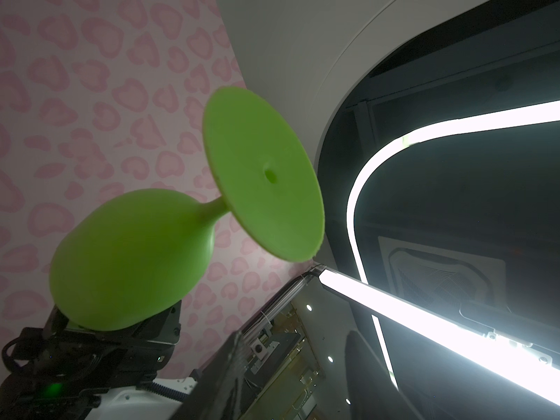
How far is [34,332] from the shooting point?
0.814 ft

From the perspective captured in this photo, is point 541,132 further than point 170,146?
Yes

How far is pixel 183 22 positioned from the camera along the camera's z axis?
630 millimetres

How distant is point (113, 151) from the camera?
580mm

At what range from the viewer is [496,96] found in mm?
1562

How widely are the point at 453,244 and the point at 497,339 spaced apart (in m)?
1.54

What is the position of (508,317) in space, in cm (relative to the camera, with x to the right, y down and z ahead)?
(44.0, 19.3, 42.6)

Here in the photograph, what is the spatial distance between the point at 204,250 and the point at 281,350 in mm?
651

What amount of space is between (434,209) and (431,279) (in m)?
0.60

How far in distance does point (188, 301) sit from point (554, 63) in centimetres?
224.9

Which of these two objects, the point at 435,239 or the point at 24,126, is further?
the point at 435,239

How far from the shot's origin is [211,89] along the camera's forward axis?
693 millimetres

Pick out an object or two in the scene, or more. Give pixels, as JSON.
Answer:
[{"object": "green glass", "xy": [130, 254]}]

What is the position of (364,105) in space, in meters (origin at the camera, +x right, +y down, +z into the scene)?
(0.793, -0.910, 2.145)

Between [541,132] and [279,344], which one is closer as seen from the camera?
[279,344]

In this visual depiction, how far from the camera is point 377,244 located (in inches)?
92.55

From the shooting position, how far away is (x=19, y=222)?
0.51 metres

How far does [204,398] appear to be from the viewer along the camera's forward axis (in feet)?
0.21
